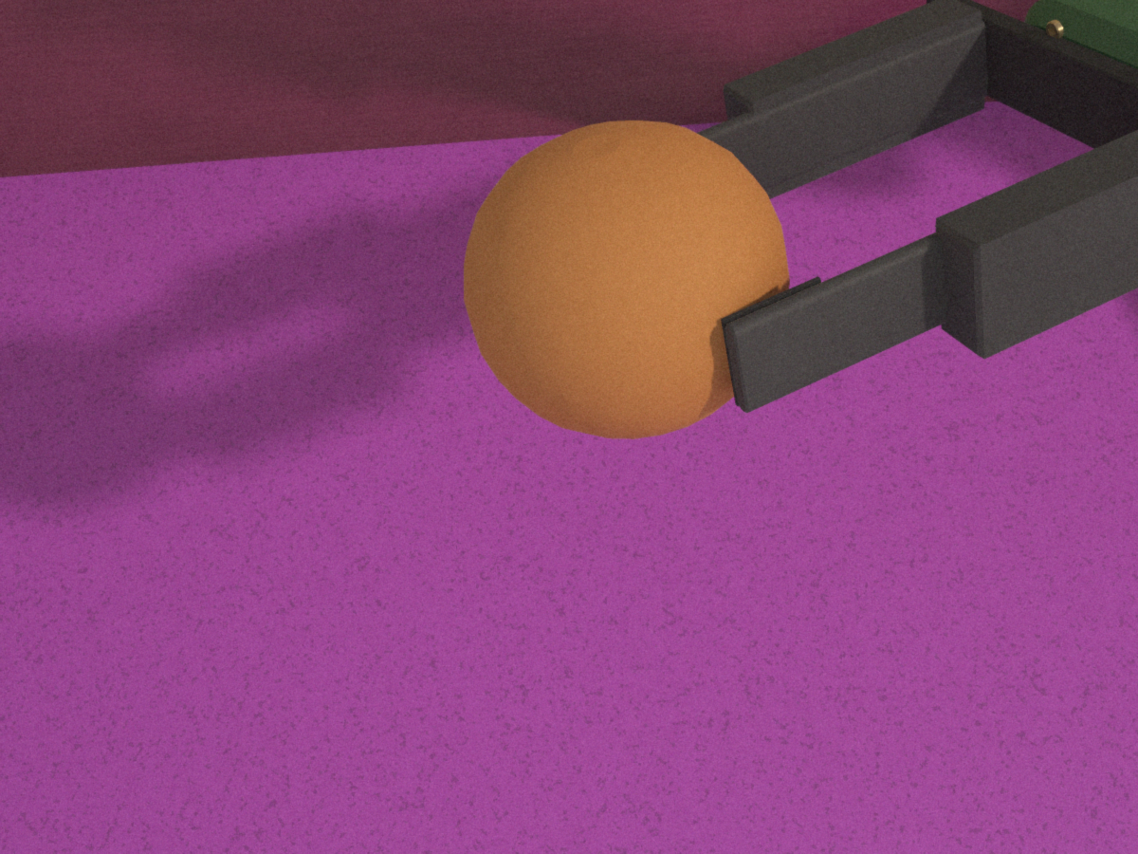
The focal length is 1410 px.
- Depth check: which is nearer the camera, the spot at column 996, row 171 or the spot at column 115, row 633?
A: the spot at column 115, row 633
B: the spot at column 996, row 171
- A
- Depth check: which is nearer the camera, the spot at column 798, row 180 or the spot at column 507, row 377?
A: the spot at column 798, row 180
B: the spot at column 507, row 377
- B
- Depth check: which is nearer the camera, the spot at column 862, row 118 or the spot at column 757, row 671?
A: the spot at column 862, row 118
B: the spot at column 757, row 671
- A
- How far is the spot at column 798, row 180 from the spot at column 862, row 118?
A: 1.2 centimetres
B: 2.2 centimetres
C: 0.7 centimetres
- B
- dist the spot at column 115, row 633 to the spot at column 1098, row 155?
A: 39.4 centimetres
B: 59.3 centimetres
- A
- How much distance separates the camera from the spot at column 1098, row 155?
A: 29.2 centimetres
B: 46.0 centimetres
C: 72.7 centimetres
- A
